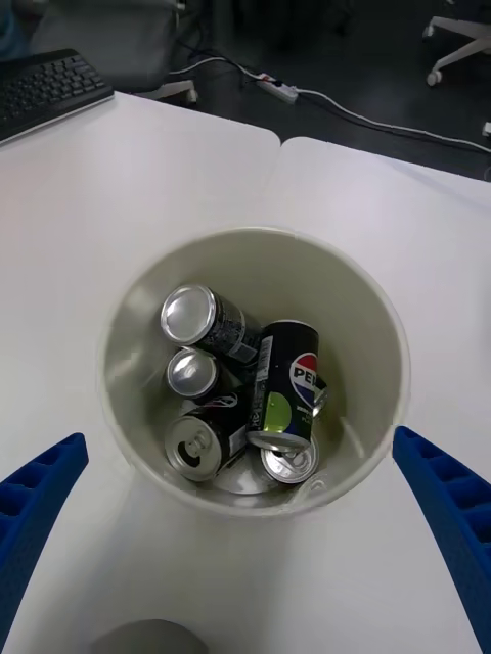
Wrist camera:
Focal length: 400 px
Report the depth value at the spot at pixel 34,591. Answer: 38.9 cm, roughly.
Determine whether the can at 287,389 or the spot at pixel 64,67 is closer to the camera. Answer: Pretty sure it's the can at 287,389.
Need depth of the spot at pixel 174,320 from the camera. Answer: Approximately 31.9 cm.
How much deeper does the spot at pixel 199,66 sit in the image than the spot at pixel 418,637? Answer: It's 180.7 cm farther away.
